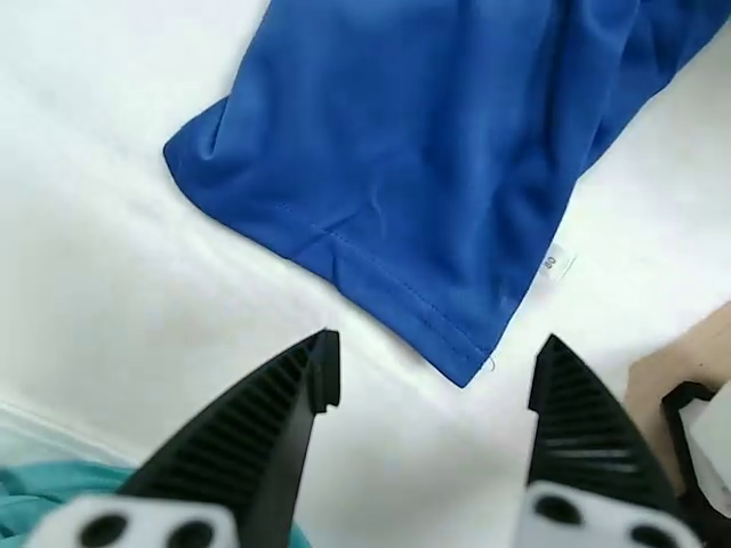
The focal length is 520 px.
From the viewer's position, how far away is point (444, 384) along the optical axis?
0.241 m

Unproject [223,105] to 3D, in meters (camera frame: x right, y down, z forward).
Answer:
(-0.049, -0.061, 0.197)

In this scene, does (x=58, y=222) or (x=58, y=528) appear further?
(x=58, y=222)

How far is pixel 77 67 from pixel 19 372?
0.150 m

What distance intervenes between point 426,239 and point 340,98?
6.5cm

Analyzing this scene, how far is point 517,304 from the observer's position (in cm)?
21.8

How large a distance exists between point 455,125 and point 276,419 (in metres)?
0.138

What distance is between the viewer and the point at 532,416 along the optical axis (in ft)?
0.802

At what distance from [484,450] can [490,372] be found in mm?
45

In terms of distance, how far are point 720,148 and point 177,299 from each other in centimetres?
22.6

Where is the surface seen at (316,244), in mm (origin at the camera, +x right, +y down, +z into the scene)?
(-15, -9, 218)

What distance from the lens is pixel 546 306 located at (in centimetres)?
22.1

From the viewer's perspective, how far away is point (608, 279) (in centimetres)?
21.4

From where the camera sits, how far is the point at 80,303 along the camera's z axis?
0.237 m

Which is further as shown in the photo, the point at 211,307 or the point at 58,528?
the point at 211,307

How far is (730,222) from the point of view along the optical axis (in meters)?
0.202

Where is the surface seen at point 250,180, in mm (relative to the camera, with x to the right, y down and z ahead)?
(-41, -35, 208)

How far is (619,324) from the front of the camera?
22.2cm

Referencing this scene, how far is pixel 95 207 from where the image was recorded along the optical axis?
0.721 feet

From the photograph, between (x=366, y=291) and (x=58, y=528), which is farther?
(x=366, y=291)

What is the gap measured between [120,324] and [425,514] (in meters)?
0.180
